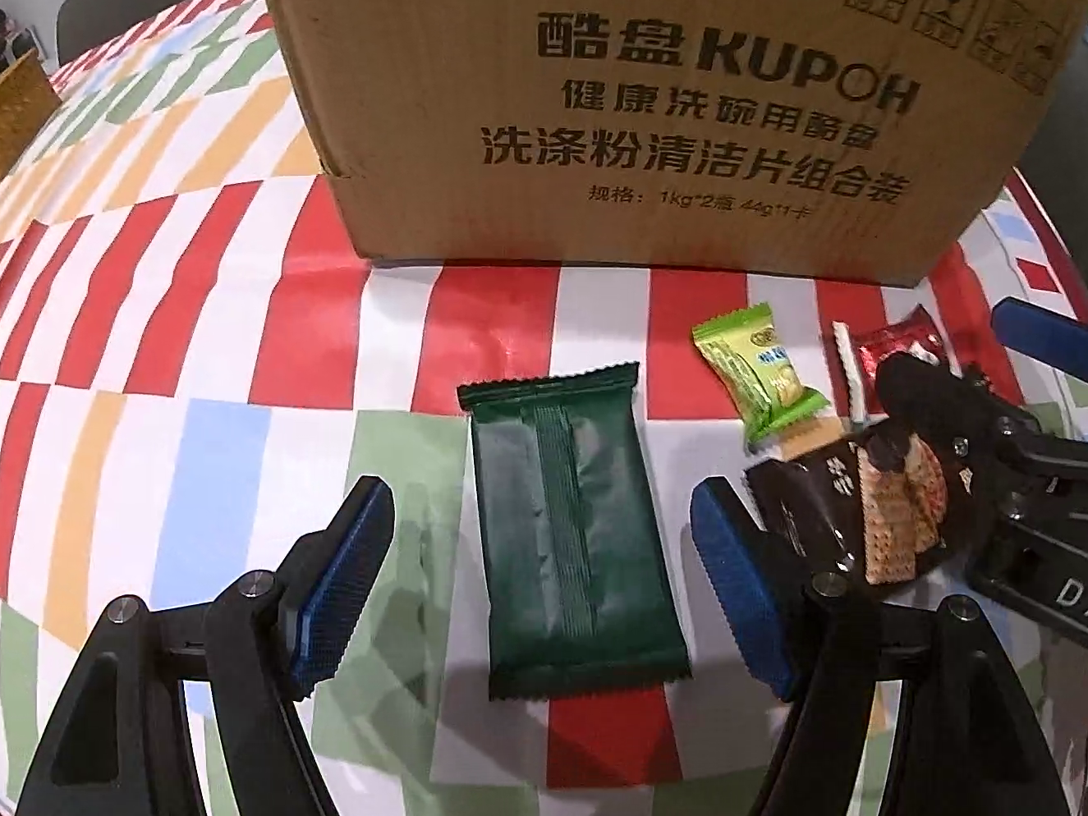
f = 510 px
[request] Edge to edge, how wide is the dark green packet?
[a] 15 mm [b] 46 mm [c] 26 mm [d] 81 mm
[reply] b
[request] Please tell me the depth of the dark green packet as seen from the camera.
[a] 118 mm [b] 242 mm
[reply] a
[request] How far from the camera would you say the cardboard box at [563, 26] is?
[a] 98 mm [b] 239 mm [c] 153 mm [d] 63 mm
[reply] a
